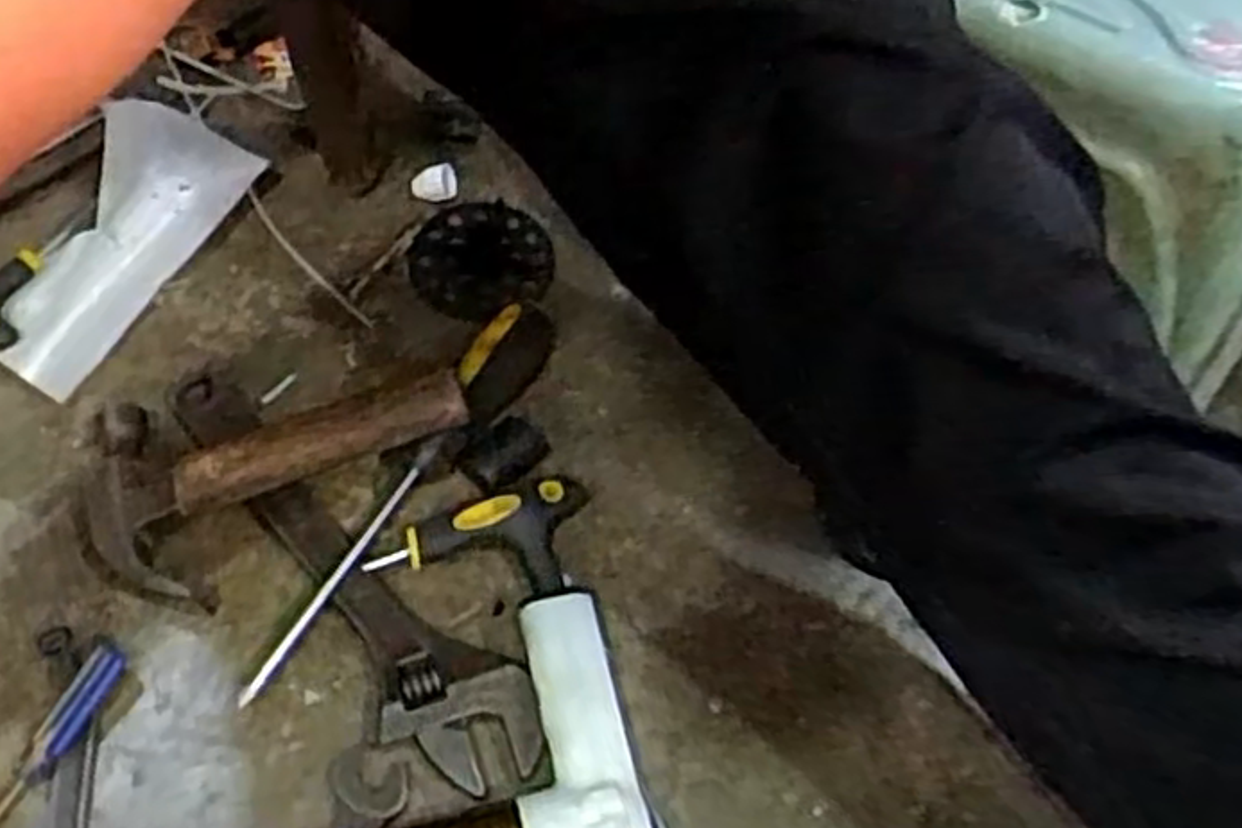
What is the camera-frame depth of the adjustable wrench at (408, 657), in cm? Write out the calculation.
Opposite edges: (212, 371), (401, 807)
Real size across the line of sight ≈ 20.8 cm
Apparent size = sqrt((401 - 212)^2 + (807 - 371)^2) = 475 px
Focal length ≈ 1200 px
Distance from the camera = focal length * real size / apparent size = 1200 * 20.8 / 475 = 52.5 cm
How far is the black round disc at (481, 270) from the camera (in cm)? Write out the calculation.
Opposite edges: (404, 262), (556, 262)
Real size across the line of sight ≈ 8.0 cm
Apparent size = 556 - 404 = 152 px
Distance from the camera = focal length * real size / apparent size = 1200 * 8.0 / 152 = 63.2 cm
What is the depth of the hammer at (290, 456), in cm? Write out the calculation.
Opposite edges: (89, 464), (462, 423)
Real size across the line of sight ≈ 16.8 cm
Apparent size = sqrt((462 - 89)^2 + (464 - 423)^2) = 375 px
Distance from the camera = focal length * real size / apparent size = 1200 * 16.8 / 375 = 53.8 cm
